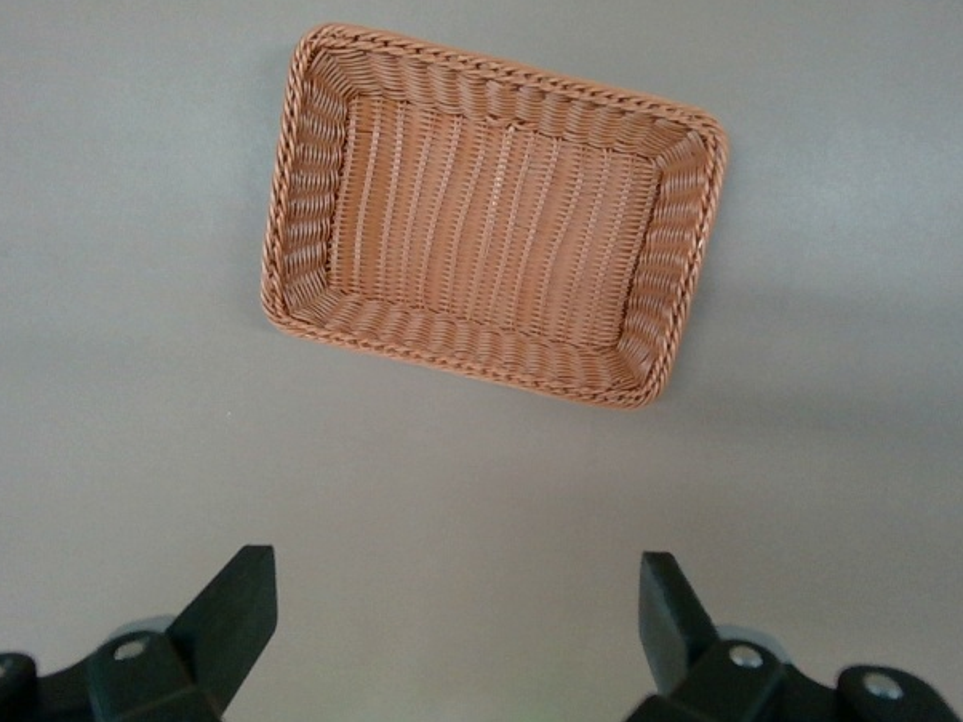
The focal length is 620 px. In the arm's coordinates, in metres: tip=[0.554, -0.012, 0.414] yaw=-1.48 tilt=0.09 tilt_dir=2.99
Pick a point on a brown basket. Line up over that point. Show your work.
Brown basket: at (303, 183)
Spot straight below the gripper: (496, 344)
Gap right in the picture ≈ -0.155 m
Gap up in the picture ≈ 0.140 m
Picture right, in the arm's axes = (cos(yaw), sin(yaw)) = (cos(-1.48), sin(-1.48)) = (0.091, -0.996)
Picture up, in the arm's axes = (-sin(yaw), cos(yaw)) = (0.996, 0.091)
Move = gap right × picture right + gap up × picture up = -0.155 × (0.091, -0.996) + 0.140 × (0.996, 0.091) = (0.125, 0.167) m
New position = tip + move = (0.554, -0.012) + (0.125, 0.167) = (0.679, 0.155) m
Distance to move = √(0.125² + 0.167²) = 0.209 m
Lined up to begin with (within 0.02 m)? 0.209 ≥ 0.02, so no
